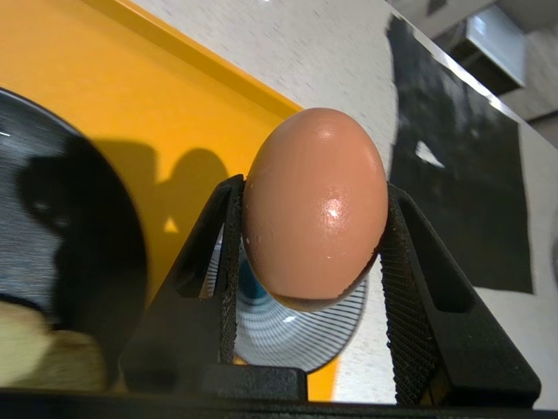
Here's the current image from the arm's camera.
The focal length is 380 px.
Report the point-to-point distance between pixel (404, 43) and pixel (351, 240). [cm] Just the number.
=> 32.6
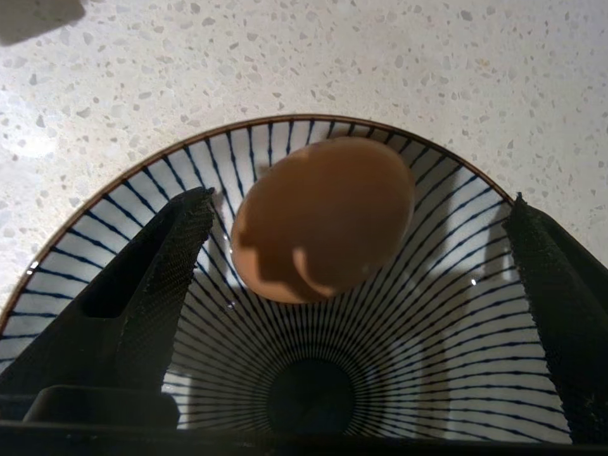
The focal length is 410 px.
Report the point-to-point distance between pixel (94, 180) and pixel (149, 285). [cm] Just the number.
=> 7.6
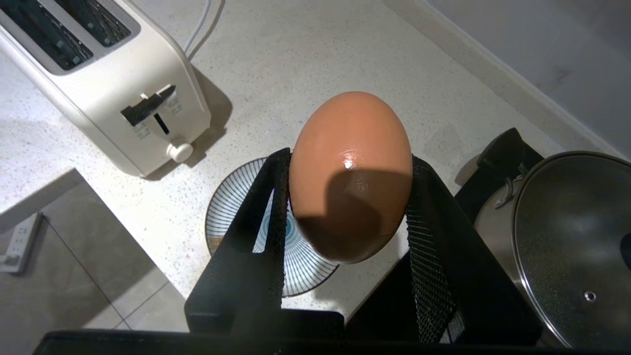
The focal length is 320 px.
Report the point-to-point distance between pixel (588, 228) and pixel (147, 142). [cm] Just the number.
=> 49.3
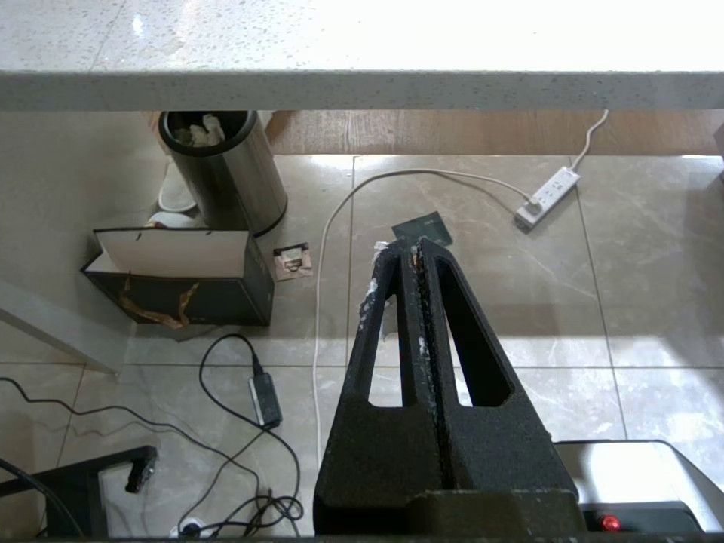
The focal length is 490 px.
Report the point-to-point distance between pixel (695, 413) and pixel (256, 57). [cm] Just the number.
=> 112.6
